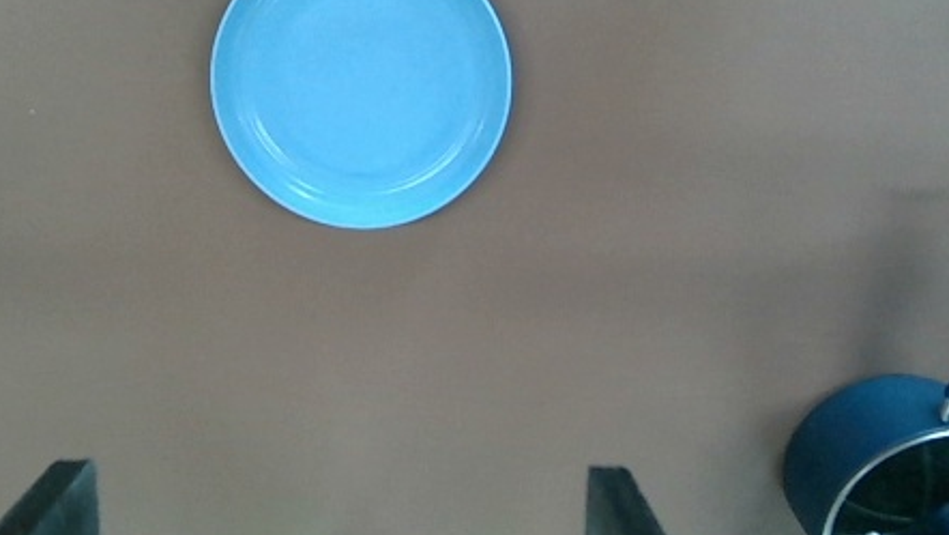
By how much should the gripper move forward to bring its tips level with the blue plate at (363, 82)? Give it in centimetres. Format: JSON Answer: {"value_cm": 41.6}
Estimate the vertical offset, in the gripper's own frame, from the end-effector axis to the blue plate at (363, 82). Give it in centimetres. Format: JSON Count down as positive. Answer: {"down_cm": -8.1}
